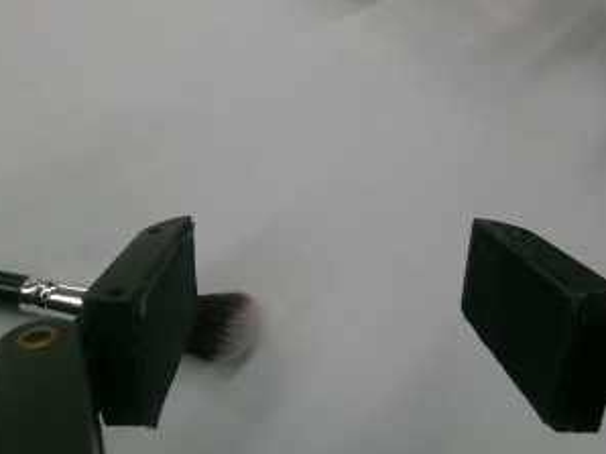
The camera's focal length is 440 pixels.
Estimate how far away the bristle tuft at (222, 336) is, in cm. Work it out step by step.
Actual span ≈ 2.4 cm
Opposite edges: (216, 360), (234, 293)
Span in the image = √((234 − 216)² + (360 − 293)²) = 69 px
Distance = focal length × actual span / span in the image = 440 × 2.4 / 69 = 15.3 cm
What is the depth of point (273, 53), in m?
0.25
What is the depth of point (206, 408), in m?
0.16
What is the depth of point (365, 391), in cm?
17.3
